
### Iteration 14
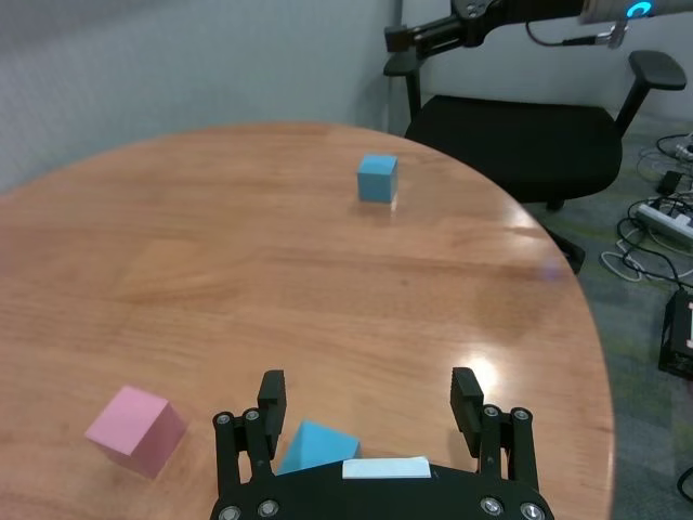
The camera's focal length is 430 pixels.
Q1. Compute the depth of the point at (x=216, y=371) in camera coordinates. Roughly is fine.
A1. 0.27 m or so.

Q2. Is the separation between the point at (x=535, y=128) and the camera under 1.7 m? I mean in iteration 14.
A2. Yep

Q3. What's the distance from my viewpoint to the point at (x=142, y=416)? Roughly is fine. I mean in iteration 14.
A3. Somewhere near 0.21 m.


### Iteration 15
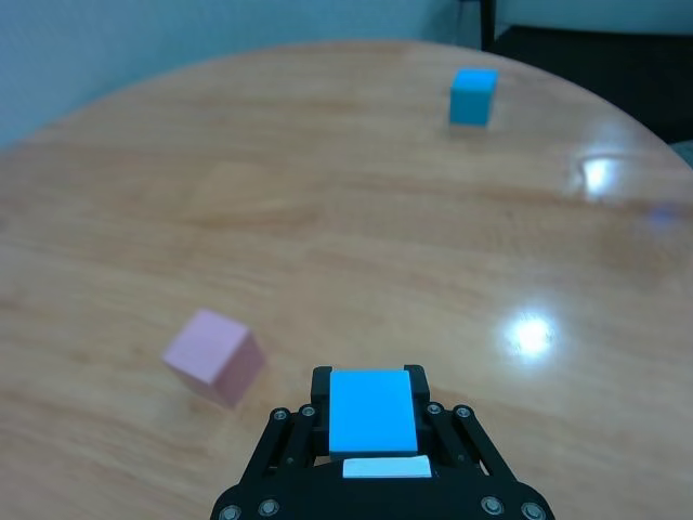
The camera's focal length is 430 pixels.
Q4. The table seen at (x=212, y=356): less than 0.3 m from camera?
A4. Yep

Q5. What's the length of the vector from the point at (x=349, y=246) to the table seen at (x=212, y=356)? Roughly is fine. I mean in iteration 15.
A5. 0.11 m or so.

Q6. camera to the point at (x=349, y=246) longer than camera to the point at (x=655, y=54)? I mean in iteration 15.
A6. Nope

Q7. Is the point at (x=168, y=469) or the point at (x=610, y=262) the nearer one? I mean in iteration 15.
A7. The point at (x=168, y=469), I think.

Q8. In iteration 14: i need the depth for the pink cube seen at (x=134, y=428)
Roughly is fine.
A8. About 0.21 m from the camera.

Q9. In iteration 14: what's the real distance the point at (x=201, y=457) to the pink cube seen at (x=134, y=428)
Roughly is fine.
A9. It's about 0.04 m.

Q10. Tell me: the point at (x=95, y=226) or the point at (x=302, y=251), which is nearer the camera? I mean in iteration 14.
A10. The point at (x=302, y=251) is in front.

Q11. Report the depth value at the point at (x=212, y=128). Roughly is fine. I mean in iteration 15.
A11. Depth: 0.38 m.

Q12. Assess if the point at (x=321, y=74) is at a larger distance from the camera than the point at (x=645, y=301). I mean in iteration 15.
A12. Yep

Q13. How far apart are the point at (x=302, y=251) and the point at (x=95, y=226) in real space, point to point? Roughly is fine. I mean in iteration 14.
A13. It's about 0.21 m.

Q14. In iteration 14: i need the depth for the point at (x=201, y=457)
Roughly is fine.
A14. 0.23 m or so.

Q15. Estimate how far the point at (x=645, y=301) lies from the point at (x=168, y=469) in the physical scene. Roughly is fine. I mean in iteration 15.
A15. ~0.24 m

